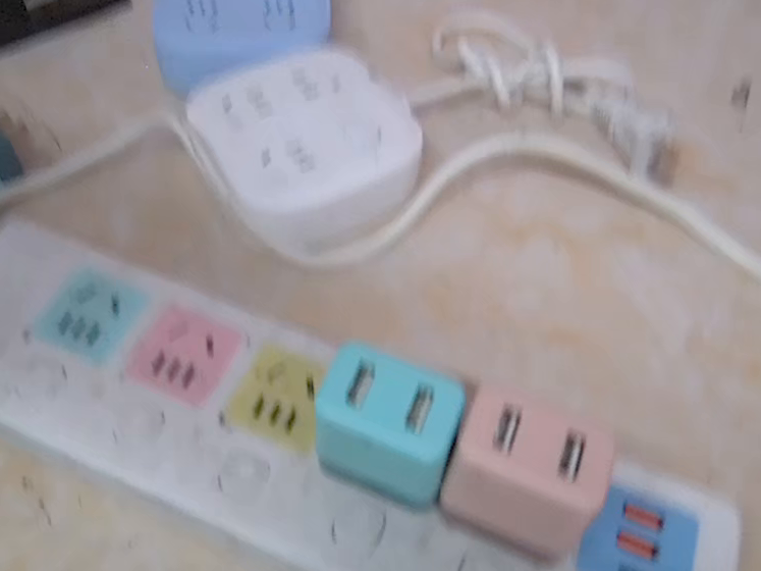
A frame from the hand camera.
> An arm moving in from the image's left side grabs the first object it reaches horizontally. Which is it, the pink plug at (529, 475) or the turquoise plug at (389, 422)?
the turquoise plug
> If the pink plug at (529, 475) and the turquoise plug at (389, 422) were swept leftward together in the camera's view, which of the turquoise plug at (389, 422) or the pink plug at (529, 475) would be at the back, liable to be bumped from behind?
the pink plug
